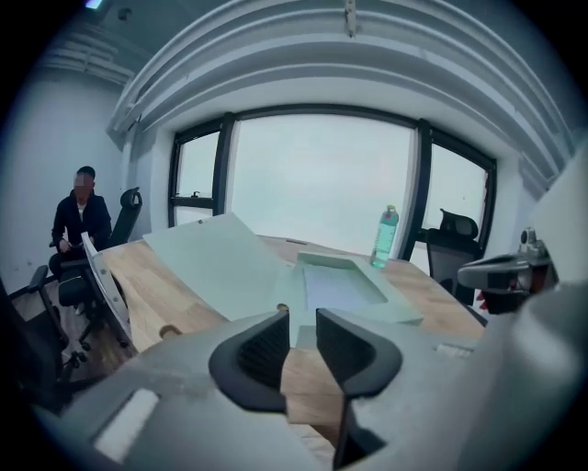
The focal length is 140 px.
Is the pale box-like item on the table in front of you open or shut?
It is open, with its lid laid out to the left.

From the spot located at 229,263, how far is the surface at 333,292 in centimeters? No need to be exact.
25cm

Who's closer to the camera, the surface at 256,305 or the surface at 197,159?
The surface at 256,305

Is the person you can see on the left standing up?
No, the person is sitting.

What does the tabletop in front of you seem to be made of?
It seems to be made of wood or a wood-look board.

